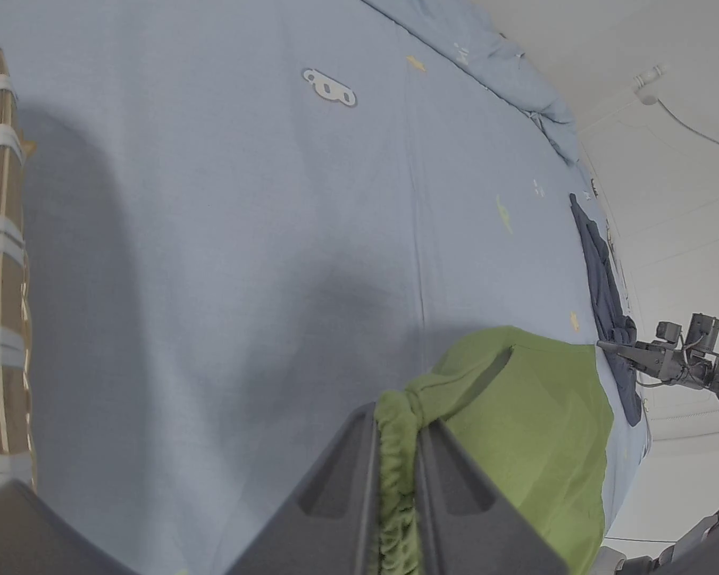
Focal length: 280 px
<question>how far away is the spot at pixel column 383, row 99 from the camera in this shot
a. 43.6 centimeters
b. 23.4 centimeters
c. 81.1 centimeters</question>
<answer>b.</answer>
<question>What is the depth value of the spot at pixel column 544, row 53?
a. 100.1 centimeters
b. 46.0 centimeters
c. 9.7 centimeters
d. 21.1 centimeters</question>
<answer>a.</answer>
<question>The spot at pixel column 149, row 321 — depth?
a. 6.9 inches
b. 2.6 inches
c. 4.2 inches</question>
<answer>c.</answer>
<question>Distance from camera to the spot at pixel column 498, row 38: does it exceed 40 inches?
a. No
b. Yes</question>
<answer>a.</answer>
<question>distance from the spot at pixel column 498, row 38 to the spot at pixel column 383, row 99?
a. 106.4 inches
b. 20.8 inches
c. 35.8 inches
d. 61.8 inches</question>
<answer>b.</answer>
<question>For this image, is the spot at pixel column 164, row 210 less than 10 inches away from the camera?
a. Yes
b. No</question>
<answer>a.</answer>
